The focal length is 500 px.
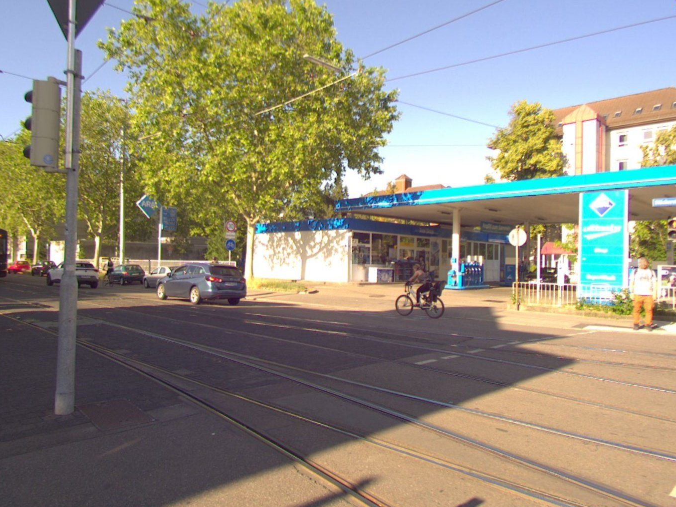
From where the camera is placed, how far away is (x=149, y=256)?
5934 cm

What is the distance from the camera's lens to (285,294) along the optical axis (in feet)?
82.9

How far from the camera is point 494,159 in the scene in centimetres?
6062

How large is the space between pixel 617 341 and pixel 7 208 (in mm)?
58202

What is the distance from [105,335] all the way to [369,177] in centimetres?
1849

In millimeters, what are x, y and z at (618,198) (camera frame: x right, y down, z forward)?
(8952, -1713, 16646)

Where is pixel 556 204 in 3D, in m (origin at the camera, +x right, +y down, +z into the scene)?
(11.29, -2.47, 26.70)

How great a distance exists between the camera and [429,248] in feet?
121

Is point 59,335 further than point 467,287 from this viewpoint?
No

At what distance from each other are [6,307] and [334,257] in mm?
19172

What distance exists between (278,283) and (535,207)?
48.1 ft

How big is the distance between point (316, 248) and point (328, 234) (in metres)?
1.33

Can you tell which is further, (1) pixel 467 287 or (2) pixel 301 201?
(2) pixel 301 201

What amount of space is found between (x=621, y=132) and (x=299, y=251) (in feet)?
147

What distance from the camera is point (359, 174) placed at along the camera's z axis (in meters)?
26.4

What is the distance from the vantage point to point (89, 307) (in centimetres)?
1544

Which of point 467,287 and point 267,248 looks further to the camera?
point 267,248

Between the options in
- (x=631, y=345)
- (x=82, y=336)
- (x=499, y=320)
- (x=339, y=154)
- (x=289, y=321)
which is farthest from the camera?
(x=339, y=154)

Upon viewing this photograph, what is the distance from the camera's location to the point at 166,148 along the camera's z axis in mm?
25043

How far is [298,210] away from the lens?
67.0 m

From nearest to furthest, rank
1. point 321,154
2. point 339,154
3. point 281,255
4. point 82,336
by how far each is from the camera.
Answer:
point 82,336 < point 321,154 < point 339,154 < point 281,255

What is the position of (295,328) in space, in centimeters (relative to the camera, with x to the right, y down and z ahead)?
(-99, 167, 1138)

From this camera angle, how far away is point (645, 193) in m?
22.8
